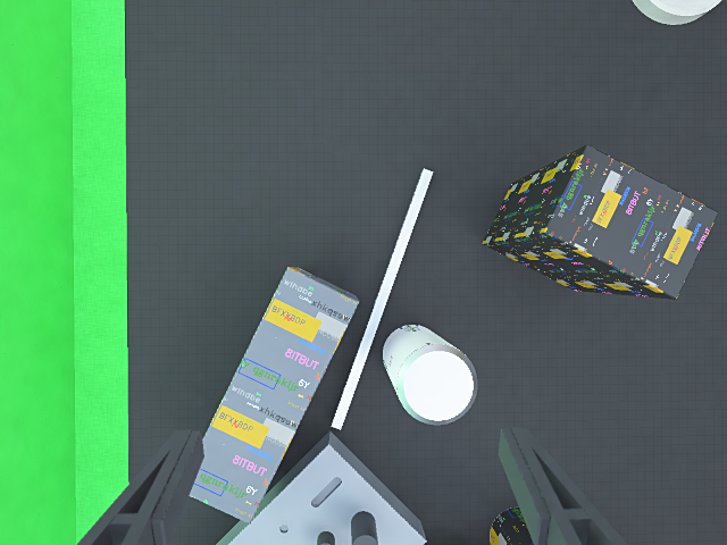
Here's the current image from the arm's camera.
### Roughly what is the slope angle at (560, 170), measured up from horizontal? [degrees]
90°

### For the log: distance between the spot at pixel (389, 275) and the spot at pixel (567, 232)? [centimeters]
17.3 cm

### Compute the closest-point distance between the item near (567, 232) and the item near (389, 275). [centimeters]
6.4 cm

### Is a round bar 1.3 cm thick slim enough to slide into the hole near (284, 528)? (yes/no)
no

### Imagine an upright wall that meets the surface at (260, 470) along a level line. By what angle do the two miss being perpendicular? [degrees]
0°

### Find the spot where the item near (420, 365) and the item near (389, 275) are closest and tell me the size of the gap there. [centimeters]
1.2 cm

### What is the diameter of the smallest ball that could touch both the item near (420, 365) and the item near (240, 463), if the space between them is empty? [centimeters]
4.1 cm

